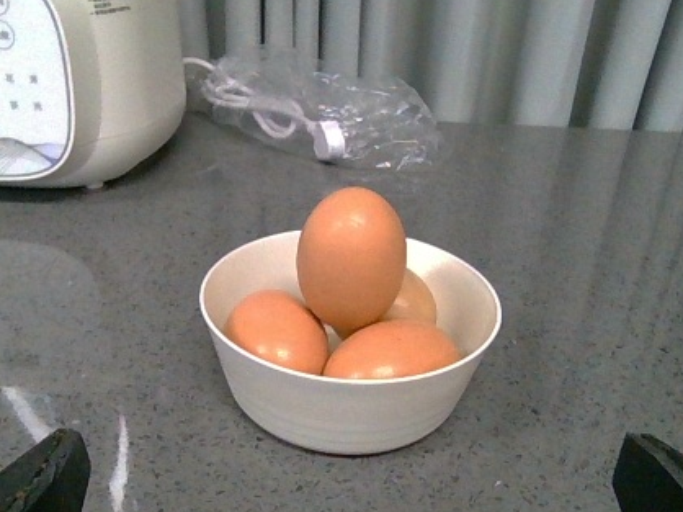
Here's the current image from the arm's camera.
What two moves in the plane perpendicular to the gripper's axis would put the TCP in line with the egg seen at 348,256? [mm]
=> 14 to the right, 35 down
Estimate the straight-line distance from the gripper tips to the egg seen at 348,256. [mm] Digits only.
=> 145
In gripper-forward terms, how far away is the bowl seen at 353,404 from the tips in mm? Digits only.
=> 100
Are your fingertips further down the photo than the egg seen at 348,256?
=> yes
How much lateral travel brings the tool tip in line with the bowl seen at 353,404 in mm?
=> 14 to the right
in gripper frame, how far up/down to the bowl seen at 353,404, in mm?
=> 71 down
